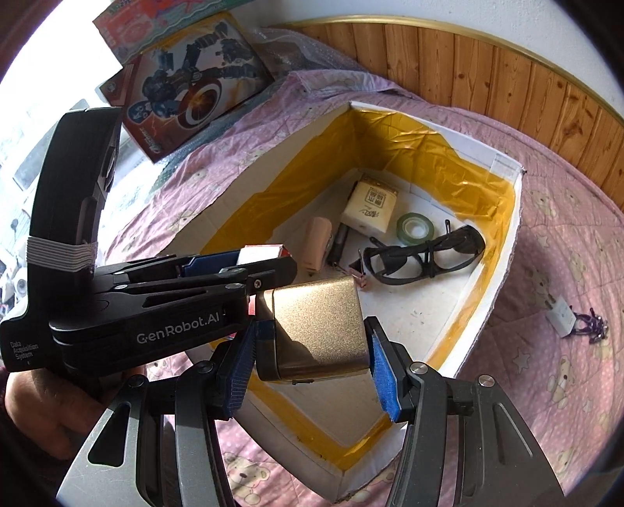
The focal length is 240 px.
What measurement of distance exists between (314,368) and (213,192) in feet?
1.27

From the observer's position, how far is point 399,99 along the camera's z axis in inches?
18.70

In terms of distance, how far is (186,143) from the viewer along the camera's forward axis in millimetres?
541

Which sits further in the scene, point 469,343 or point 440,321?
point 440,321

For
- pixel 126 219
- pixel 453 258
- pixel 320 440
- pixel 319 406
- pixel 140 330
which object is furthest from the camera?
pixel 126 219

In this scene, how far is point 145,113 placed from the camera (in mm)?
447

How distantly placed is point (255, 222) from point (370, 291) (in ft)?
0.48

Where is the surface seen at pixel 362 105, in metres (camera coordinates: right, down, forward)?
(0.066, -0.188, 0.248)

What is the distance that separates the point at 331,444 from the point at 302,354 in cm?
13.0

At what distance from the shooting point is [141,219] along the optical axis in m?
0.42

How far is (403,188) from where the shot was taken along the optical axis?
0.31m

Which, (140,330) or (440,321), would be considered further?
(440,321)

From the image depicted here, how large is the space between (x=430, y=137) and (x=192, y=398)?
0.971ft

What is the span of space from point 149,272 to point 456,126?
57.1 centimetres

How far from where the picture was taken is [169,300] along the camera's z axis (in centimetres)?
8.0

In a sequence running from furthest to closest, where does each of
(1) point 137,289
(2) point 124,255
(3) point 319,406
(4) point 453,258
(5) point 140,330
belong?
(2) point 124,255 > (4) point 453,258 > (3) point 319,406 > (1) point 137,289 > (5) point 140,330

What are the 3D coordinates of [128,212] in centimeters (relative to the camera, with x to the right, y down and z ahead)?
(-42.6, -11.0, 44.5)

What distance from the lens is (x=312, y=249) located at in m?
0.26

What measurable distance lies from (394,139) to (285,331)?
26.2 centimetres

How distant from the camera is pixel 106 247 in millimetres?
404

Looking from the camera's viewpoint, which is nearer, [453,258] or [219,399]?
[219,399]

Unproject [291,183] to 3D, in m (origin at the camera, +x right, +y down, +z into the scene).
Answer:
(-0.020, -0.087, 0.269)

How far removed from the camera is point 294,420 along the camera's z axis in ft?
0.52
